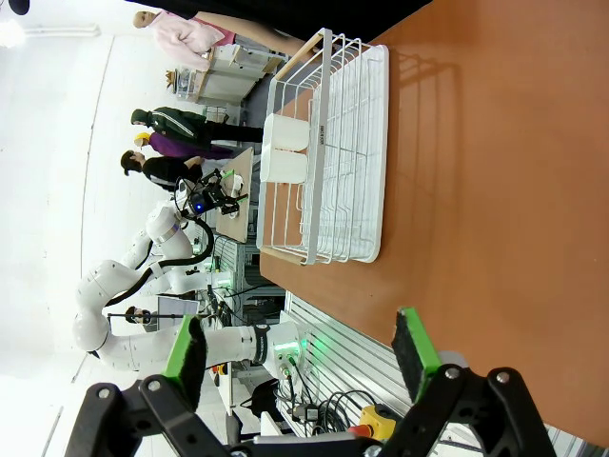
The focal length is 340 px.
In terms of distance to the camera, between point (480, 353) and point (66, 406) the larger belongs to point (66, 406).
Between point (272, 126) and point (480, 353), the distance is 0.6 m.
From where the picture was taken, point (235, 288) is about 2.0 m away.
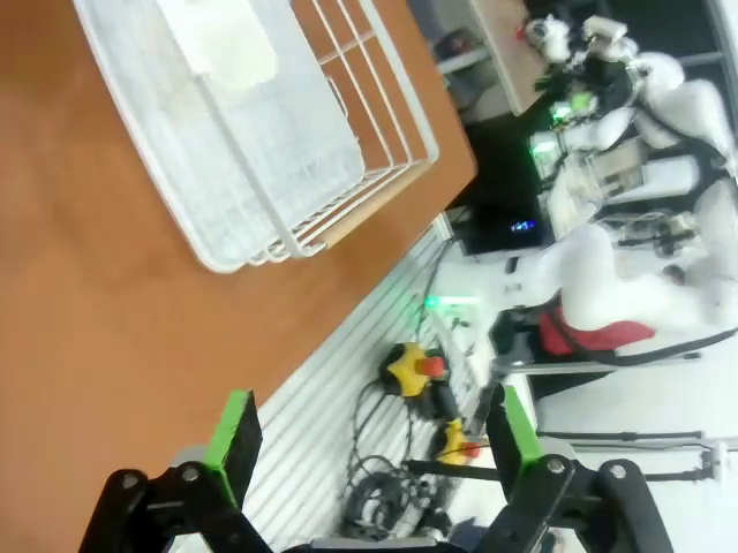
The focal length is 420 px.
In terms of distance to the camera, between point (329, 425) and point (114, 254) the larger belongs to point (329, 425).
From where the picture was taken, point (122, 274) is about 0.4 m away.
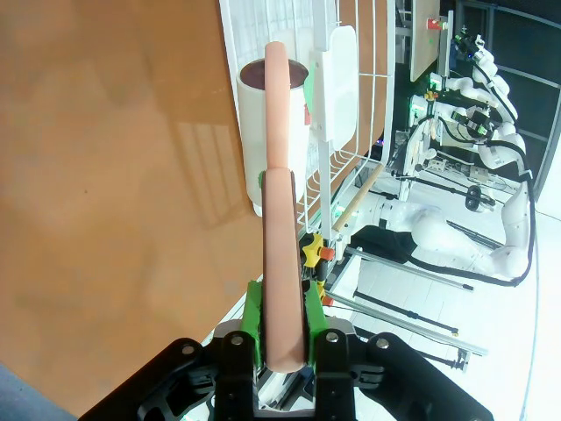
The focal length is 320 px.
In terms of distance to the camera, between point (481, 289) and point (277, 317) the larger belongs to point (481, 289).
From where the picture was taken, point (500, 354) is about 2.5 m away.
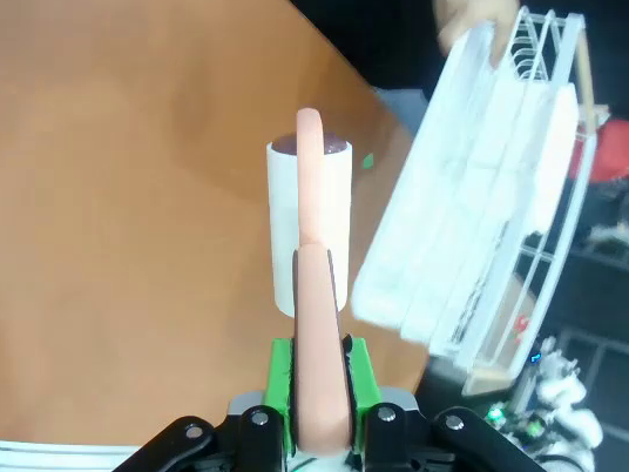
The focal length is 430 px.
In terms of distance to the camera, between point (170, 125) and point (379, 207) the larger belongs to point (379, 207).
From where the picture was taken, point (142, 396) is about 0.5 m away.
